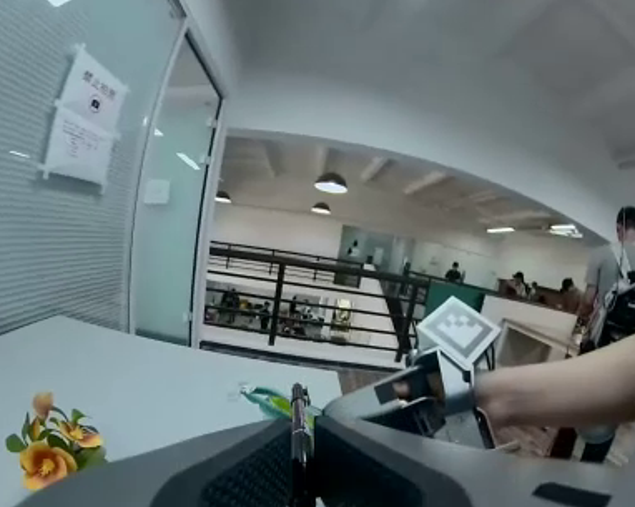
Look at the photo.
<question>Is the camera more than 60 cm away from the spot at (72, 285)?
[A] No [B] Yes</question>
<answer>B</answer>
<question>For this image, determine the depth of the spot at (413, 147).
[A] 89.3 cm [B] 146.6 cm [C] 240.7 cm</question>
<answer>C</answer>
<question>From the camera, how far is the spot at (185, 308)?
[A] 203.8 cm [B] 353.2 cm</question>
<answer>A</answer>
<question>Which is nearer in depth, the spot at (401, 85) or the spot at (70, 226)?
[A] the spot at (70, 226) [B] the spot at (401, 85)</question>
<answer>A</answer>
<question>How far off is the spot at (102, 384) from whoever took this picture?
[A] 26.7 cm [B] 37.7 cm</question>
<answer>B</answer>
